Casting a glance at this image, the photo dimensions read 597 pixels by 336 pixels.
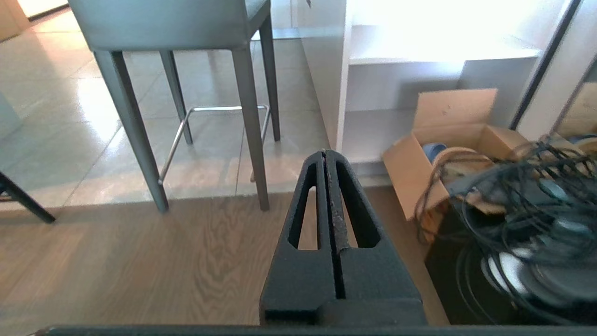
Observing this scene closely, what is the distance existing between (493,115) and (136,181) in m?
1.306

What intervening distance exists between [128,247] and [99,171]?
0.449 m

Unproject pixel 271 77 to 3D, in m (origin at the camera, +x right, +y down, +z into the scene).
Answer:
(-0.106, -0.341, 1.121)

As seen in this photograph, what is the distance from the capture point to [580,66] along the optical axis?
2.444ft

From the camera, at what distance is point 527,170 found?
0.621 metres

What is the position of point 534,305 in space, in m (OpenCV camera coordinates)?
(0.378, 0.219, 0.479)

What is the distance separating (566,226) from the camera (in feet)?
1.701

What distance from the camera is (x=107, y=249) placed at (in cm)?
88.9

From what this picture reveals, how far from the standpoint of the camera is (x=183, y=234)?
0.928 m

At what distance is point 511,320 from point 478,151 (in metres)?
0.624

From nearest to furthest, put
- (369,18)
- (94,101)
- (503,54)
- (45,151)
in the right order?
(503,54) < (369,18) < (45,151) < (94,101)

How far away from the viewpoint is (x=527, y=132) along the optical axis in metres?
0.926

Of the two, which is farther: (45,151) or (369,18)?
(45,151)

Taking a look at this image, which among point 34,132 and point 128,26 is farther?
point 34,132

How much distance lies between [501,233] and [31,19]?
4.245 meters

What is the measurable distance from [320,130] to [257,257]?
0.704m

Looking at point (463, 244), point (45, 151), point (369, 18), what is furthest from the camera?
point (45, 151)

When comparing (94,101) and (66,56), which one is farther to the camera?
(66,56)

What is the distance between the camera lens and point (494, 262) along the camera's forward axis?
0.532m

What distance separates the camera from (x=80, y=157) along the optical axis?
124.5cm

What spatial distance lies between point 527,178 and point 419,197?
23.4cm

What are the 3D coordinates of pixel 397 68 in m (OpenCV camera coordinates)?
(0.375, -0.387, 1.158)

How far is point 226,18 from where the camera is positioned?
2.095 ft
